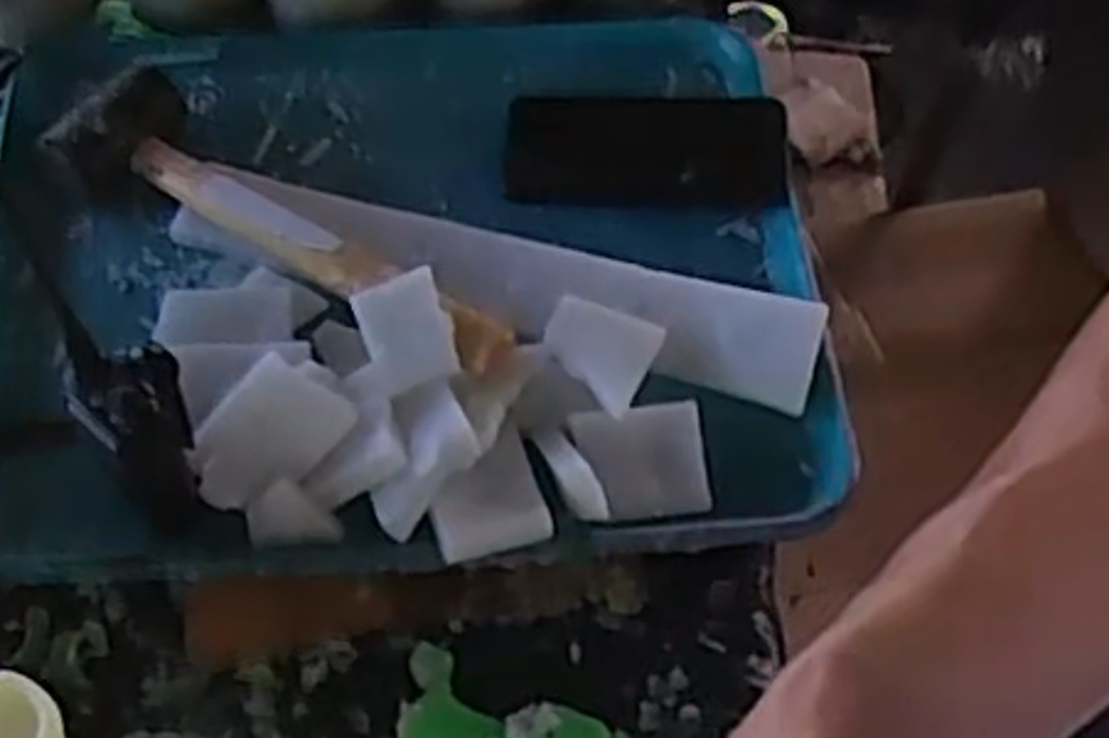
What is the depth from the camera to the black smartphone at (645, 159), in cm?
83.3
